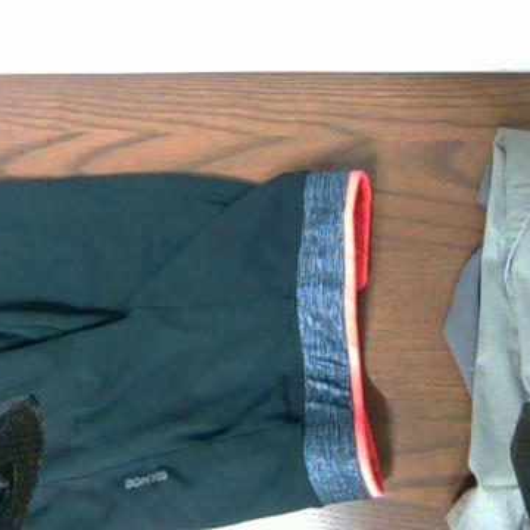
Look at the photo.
Prompt: How far left/right must the TCP travel to sit in line with the black garment at column 146, row 289? (Unit: centimeters) A rough figure will do. Write numbers in words.
Response: Twelve centimetres left.

